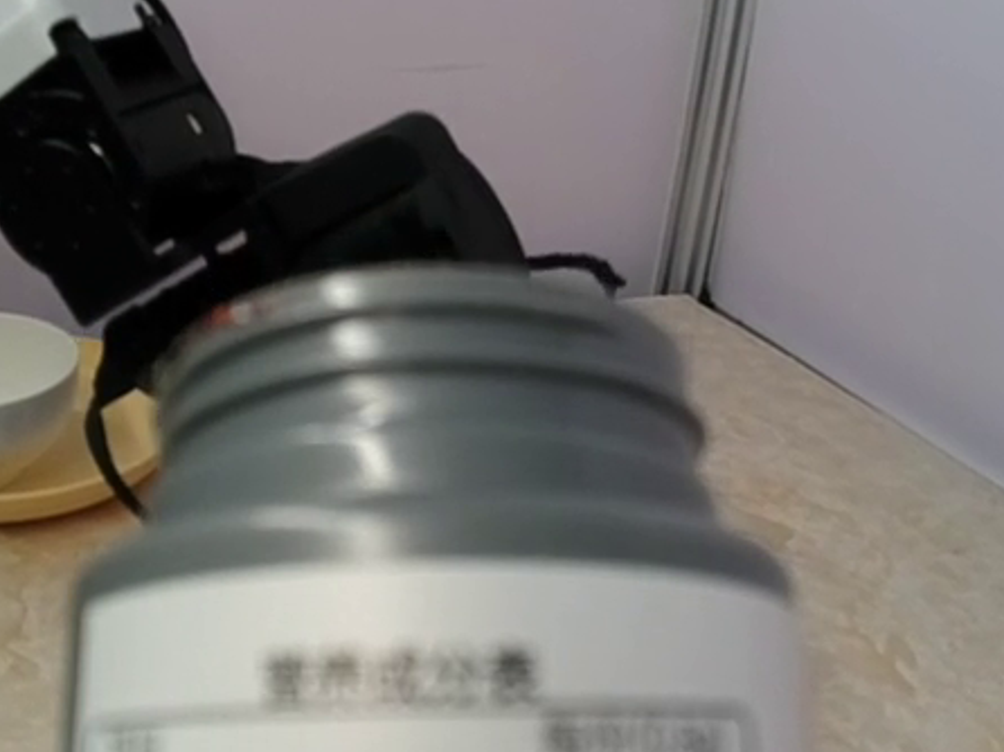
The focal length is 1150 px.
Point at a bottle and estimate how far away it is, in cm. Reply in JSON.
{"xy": [435, 660], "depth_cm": 5.6}
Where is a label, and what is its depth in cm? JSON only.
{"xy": [424, 746], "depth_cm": 5.4}
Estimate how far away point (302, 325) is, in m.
0.072
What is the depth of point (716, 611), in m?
0.063
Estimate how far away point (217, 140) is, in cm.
36.3
